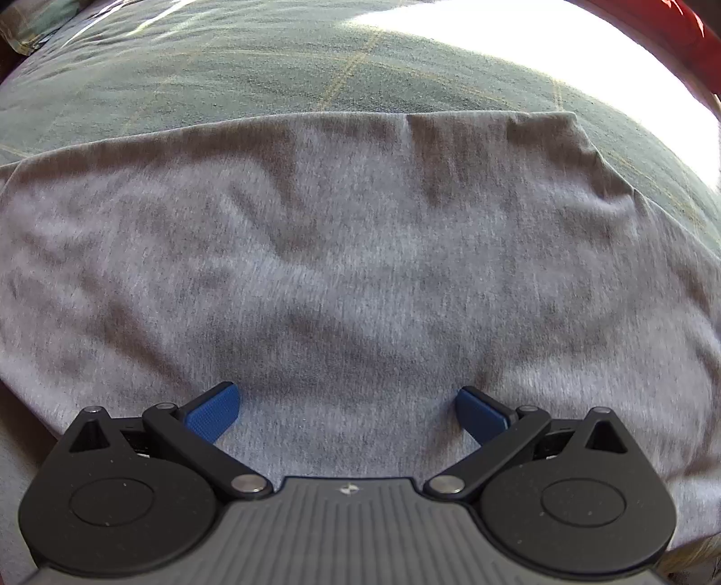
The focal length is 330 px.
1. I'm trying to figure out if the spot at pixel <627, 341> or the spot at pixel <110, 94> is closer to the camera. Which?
spot at pixel <627, 341>
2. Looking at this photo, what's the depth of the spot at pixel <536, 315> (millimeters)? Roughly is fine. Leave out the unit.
148
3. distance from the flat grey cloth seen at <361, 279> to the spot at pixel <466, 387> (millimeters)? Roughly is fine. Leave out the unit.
68
